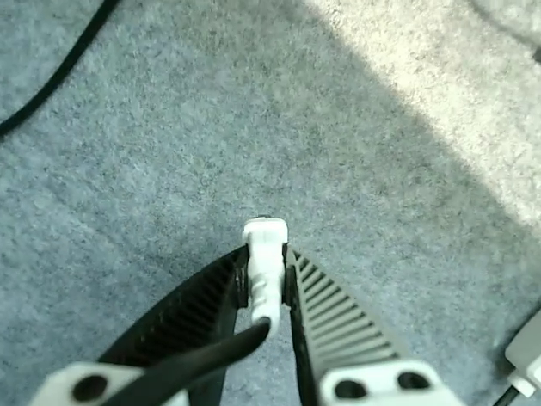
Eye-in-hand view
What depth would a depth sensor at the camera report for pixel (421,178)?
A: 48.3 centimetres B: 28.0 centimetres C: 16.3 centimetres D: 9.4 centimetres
C
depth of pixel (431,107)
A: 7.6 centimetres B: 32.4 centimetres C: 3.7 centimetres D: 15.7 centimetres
D
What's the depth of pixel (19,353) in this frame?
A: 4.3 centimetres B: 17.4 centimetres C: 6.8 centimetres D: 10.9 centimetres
B
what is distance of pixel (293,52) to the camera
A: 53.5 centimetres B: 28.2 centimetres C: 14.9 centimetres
C
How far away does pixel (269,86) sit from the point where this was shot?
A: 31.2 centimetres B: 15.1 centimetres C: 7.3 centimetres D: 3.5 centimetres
B
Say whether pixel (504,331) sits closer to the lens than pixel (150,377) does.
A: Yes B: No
B
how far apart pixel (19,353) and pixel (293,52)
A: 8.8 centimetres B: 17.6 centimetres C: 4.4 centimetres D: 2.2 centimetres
B
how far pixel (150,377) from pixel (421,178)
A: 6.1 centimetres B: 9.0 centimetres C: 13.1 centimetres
C
